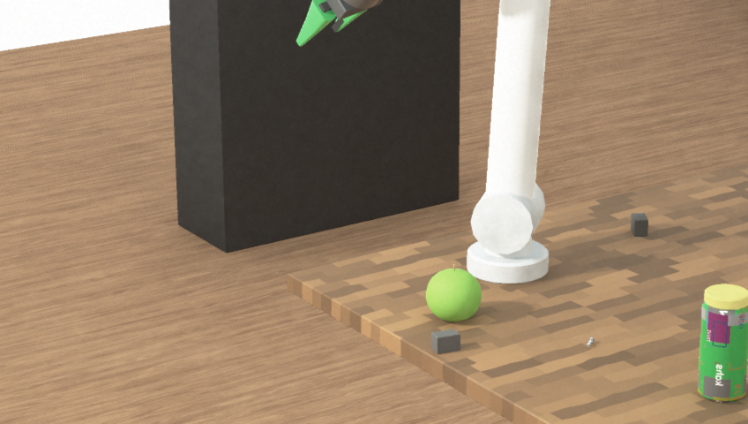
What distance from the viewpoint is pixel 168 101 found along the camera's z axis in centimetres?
661.9

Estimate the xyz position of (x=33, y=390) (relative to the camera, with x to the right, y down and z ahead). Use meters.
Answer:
(-0.763, 0.401, 4.419)

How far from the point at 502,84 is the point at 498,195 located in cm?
17.0

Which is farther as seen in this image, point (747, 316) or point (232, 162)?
point (232, 162)

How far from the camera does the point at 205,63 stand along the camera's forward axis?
5129mm

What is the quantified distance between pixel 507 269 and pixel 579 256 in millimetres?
176

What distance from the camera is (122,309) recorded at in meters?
4.87

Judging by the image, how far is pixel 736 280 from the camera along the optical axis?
3.03 m

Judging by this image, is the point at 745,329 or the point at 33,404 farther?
the point at 33,404

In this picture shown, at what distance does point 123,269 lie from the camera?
5130mm

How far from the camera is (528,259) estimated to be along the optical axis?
3.02 m

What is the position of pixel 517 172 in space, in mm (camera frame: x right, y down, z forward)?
(217, -59, 2982)

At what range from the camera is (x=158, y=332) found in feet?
15.52

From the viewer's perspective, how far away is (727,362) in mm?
2585

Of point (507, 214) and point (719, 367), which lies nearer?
point (719, 367)

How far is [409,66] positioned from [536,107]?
8.072 ft

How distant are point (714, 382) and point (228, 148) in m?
2.71
